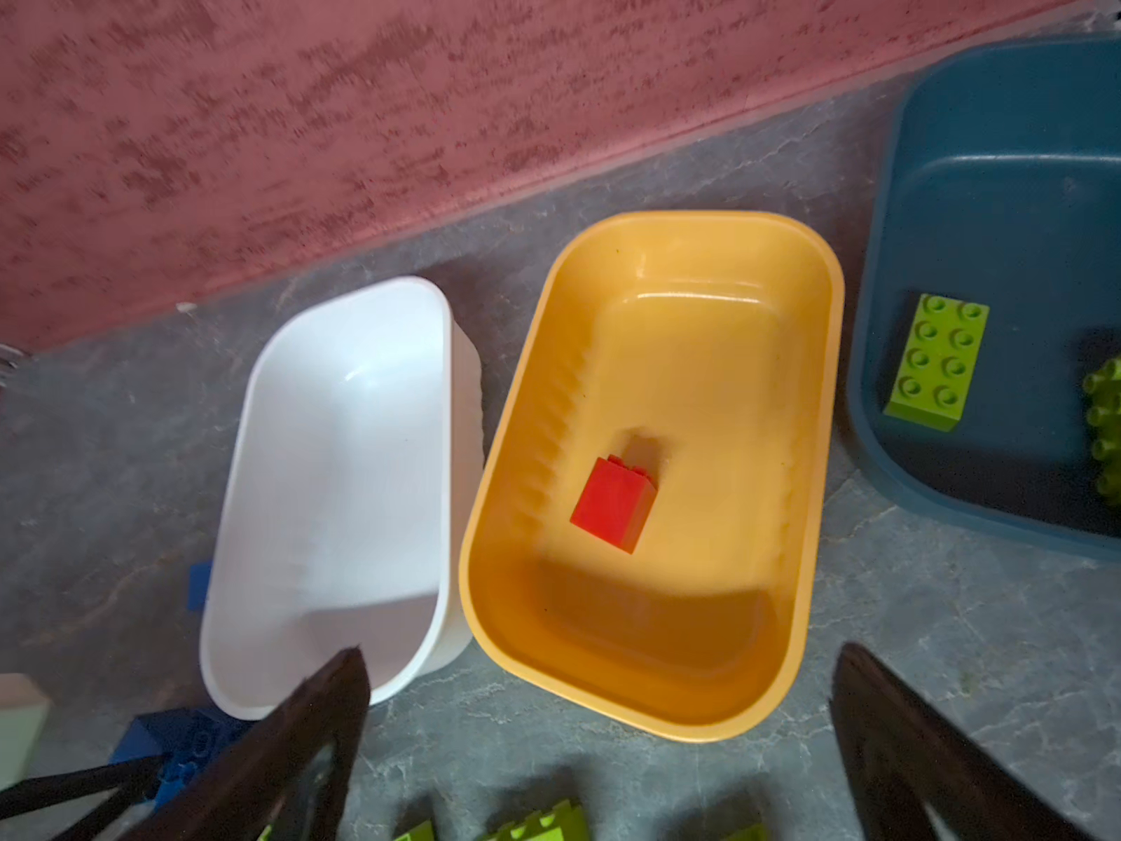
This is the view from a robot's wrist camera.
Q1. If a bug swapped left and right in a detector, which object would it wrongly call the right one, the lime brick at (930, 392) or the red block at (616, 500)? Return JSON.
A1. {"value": "the red block"}

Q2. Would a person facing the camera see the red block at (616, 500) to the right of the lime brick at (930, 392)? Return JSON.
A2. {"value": "yes"}

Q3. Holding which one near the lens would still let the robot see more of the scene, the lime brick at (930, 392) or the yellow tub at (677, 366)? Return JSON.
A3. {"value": "the lime brick"}

